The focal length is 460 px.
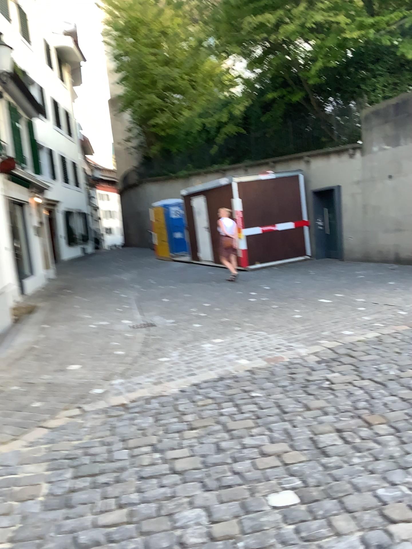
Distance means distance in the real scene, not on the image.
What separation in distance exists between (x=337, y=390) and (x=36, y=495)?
7.26ft

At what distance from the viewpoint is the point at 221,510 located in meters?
2.19

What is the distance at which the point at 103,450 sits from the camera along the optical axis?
9.67ft

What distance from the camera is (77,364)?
4.97 metres

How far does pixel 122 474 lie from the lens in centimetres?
262

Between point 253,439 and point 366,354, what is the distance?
193 centimetres

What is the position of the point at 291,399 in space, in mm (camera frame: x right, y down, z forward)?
(660, 992, 3473)

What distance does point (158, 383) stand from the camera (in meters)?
4.18

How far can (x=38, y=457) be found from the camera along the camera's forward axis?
2959 mm

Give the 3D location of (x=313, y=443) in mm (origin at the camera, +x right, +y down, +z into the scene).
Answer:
(645, 1046, 2721)

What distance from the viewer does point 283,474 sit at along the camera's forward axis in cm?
243

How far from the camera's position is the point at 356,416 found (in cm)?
303

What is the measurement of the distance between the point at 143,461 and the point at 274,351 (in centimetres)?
232

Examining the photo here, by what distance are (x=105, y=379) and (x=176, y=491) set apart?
2.19 m

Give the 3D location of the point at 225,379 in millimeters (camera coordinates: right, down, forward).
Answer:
(182, 999, 4102)

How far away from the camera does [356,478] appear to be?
2.31m
